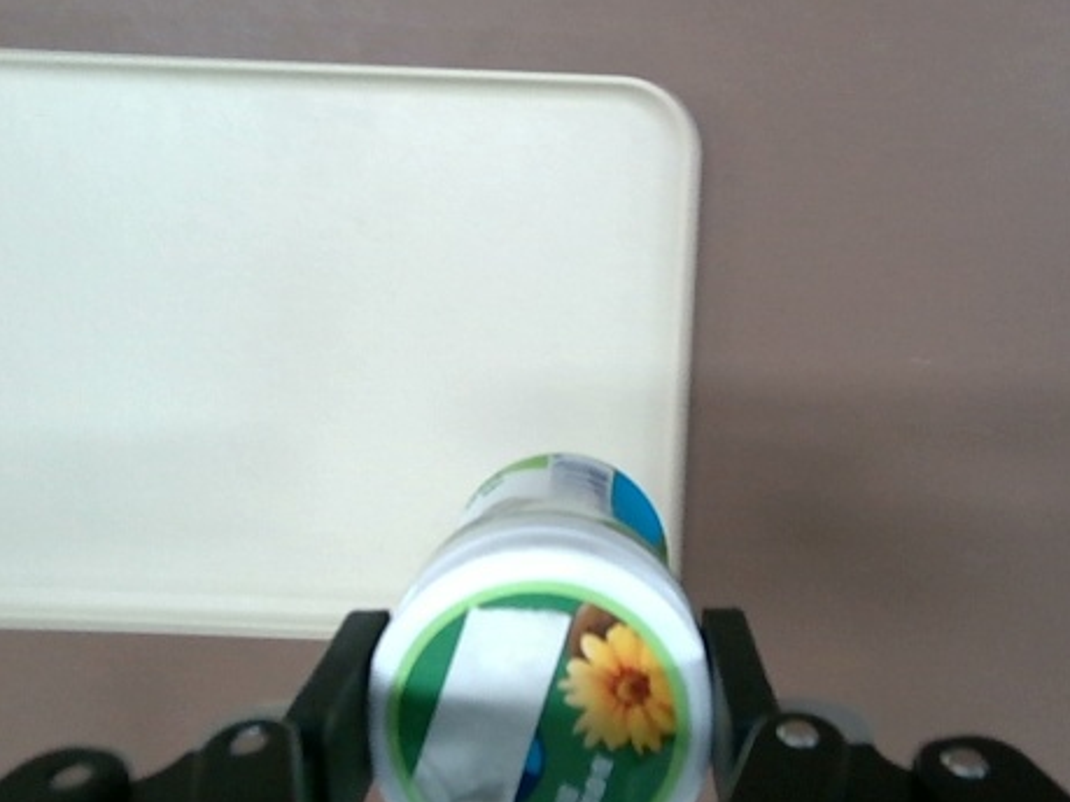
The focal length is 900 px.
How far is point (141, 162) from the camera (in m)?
0.410
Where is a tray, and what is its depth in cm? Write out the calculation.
Position in the image: (208, 325)
Edge pixels: (250, 633), (276, 65)
Apparent size = √((276 - 250)² + (633 - 65)²) = 569 px
Physical size ≈ 27.5 cm
Distance from the camera = focal length × physical size / apparent size = 900 × 27.5 / 569 = 43.5 cm
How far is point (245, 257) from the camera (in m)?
0.417
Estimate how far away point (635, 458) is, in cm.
43.3
